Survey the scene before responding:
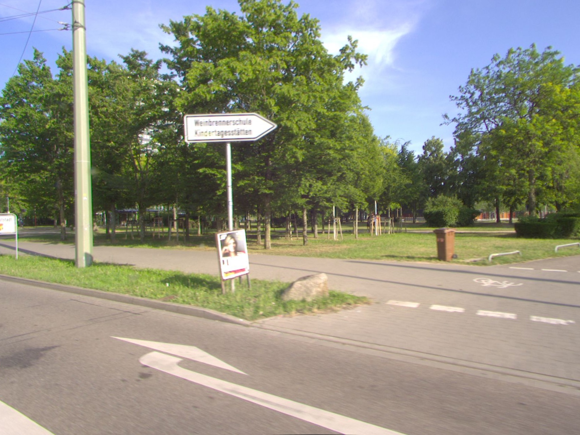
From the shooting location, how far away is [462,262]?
31.7 ft

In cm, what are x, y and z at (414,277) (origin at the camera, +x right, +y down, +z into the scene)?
(286, 131, 793)

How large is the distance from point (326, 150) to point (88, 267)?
872cm

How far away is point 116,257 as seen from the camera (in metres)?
13.7

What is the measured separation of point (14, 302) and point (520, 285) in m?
10.0

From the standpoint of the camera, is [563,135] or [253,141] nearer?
[253,141]

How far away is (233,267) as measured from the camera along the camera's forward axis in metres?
7.00

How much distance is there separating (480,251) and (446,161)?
1574 inches

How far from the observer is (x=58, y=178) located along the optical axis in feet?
82.2

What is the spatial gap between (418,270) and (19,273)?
36.4ft

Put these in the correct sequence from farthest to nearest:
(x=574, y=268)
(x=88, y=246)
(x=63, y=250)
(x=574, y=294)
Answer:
(x=63, y=250), (x=88, y=246), (x=574, y=268), (x=574, y=294)

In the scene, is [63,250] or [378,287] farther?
[63,250]

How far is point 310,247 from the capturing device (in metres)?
16.2

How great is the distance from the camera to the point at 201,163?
14509 millimetres

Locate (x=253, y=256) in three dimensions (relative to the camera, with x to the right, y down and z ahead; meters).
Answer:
(-1.24, 1.30, 12.26)

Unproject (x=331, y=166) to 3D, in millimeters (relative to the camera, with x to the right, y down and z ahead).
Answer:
(1855, -2182, 15728)

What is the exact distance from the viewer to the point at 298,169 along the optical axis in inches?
566

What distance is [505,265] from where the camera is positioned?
30.1 feet

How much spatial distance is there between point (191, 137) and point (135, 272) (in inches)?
183

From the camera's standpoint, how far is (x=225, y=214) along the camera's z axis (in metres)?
15.9

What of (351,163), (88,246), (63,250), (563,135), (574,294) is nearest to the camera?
(574,294)

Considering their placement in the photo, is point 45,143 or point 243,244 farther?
point 45,143

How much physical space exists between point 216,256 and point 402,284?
23.9 ft
